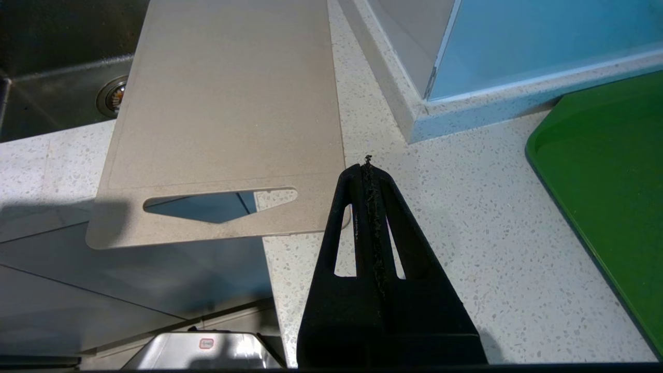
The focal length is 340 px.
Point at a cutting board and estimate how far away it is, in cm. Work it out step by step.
Location: (227, 103)
Opposite edges: (115, 124), (340, 124)
Span in pixels = 340 − 115 = 225 px
Real span ≈ 26.1 cm
Distance from the camera = focal length × real span ÷ span in pixels = 340 × 26.1 ÷ 225 = 39.4 cm
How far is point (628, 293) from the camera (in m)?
0.283
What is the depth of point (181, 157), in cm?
36.9
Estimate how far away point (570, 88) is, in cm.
35.1
